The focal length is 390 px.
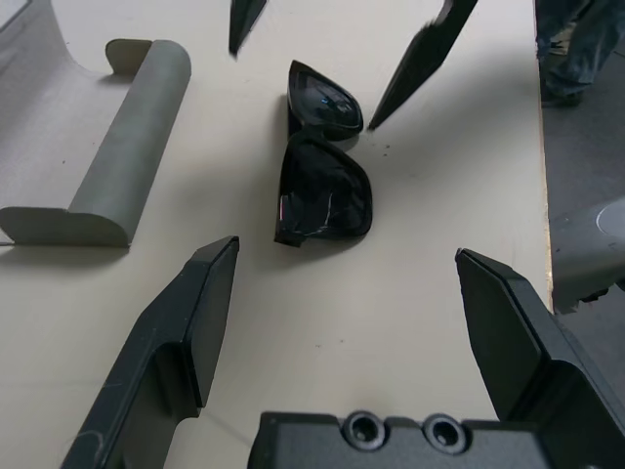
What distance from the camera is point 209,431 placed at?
16.6cm

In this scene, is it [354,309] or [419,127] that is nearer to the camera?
[354,309]

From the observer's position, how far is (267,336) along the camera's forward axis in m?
0.192

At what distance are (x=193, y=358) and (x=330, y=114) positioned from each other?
0.225 m

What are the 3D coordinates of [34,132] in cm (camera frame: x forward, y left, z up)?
(26.4, 19.2, 7.2)

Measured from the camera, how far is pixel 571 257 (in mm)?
397

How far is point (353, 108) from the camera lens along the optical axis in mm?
289

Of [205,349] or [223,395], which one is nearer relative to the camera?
[205,349]

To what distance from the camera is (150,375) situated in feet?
0.240

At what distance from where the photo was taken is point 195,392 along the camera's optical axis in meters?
0.086

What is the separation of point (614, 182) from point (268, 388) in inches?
63.80

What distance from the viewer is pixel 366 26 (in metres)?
0.379

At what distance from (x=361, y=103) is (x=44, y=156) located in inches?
9.10

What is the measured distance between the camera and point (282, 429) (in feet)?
0.195

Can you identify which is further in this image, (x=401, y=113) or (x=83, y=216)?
(x=401, y=113)

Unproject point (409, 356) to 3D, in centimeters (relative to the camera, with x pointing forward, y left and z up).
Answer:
(18.9, -4.8, -5.9)

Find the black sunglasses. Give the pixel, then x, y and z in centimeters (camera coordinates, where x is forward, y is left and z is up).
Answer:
[328, 196], at (23.0, -1.0, 2.4)

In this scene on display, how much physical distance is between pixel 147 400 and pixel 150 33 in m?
0.377
